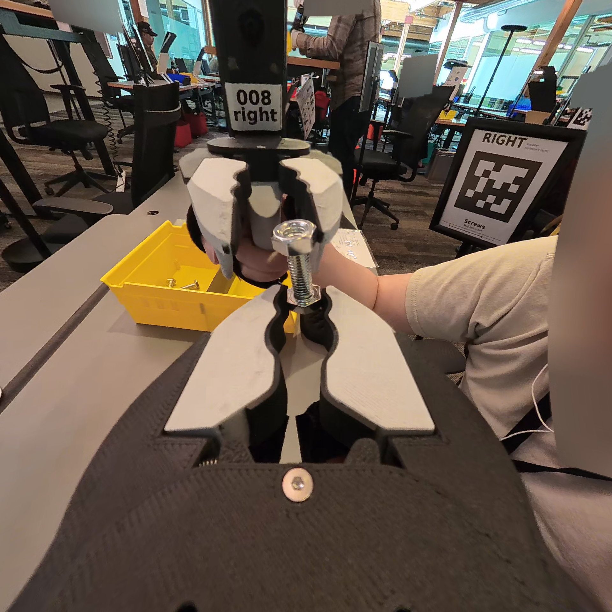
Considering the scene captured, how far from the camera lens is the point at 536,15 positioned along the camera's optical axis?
4.519 m

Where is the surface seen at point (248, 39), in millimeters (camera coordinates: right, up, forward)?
(-35, 162, 156)

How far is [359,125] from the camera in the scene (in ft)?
6.127

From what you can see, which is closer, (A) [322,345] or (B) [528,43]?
(A) [322,345]

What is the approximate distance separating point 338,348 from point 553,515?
14.28 inches

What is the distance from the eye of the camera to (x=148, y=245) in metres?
0.471

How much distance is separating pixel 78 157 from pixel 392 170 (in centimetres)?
361.4

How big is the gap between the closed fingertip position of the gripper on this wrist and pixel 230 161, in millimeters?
90

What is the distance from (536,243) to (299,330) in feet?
1.166

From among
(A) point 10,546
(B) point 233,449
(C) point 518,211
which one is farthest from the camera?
(C) point 518,211

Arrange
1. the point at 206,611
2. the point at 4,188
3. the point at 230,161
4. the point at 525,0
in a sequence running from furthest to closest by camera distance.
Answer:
the point at 525,0 > the point at 4,188 > the point at 230,161 > the point at 206,611

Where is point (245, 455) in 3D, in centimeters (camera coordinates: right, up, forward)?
(-1.3, -3.4, 5.7)

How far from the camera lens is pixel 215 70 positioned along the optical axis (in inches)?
182.75

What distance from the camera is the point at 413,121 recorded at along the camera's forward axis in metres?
2.076

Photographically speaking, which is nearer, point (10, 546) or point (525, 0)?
point (10, 546)

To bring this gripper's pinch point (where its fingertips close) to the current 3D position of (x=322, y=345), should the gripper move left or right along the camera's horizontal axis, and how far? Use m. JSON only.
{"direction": "right", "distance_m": 0.029}

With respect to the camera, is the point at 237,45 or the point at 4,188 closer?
the point at 237,45

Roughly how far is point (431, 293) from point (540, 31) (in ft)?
24.329

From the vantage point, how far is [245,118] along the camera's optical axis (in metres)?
0.191

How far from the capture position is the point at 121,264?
0.408 meters

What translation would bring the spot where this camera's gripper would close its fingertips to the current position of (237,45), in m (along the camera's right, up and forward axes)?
(-0.042, 0.151, 0.014)

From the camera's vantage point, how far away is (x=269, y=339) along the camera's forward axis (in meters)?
0.092

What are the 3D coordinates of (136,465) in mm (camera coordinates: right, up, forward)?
(-37, -35, 57)

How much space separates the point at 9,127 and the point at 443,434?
314.1cm

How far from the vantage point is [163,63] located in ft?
11.090

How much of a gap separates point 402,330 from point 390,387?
358 mm

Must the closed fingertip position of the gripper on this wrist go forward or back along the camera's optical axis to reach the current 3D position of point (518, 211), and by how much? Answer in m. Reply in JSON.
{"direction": "forward", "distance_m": 0.535}
